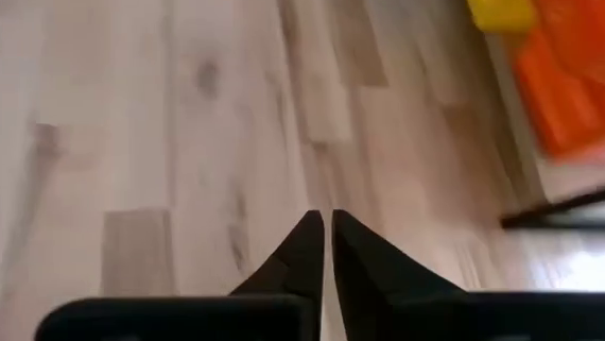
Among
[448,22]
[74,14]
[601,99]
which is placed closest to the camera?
[601,99]

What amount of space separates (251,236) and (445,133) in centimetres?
18.5

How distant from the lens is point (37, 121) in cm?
22.2

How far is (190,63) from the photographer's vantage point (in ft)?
0.868

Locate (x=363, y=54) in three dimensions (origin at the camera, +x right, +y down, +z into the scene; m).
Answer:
(0.054, -0.103, 0.307)

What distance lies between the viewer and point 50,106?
0.747ft

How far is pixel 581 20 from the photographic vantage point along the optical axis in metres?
0.199

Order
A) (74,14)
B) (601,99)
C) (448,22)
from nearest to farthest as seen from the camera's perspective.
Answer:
(601,99) < (74,14) < (448,22)

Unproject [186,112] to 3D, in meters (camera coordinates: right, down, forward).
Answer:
(-0.085, -0.043, 0.249)

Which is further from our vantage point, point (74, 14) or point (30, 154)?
point (74, 14)

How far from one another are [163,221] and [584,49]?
270 mm

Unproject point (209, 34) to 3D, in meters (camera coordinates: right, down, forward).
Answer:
(-0.077, -0.112, 0.279)

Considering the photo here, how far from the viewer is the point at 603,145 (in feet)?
0.739

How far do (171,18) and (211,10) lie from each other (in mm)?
35

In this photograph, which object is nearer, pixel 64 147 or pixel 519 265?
pixel 64 147

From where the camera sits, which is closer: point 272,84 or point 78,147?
point 78,147

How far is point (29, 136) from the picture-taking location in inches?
8.56

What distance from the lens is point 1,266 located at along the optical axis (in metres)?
0.189

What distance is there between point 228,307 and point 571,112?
274 millimetres

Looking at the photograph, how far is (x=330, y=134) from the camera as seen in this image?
0.269m

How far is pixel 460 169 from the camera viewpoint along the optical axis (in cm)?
28.3

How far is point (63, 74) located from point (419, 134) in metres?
0.275

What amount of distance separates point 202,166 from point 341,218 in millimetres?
161
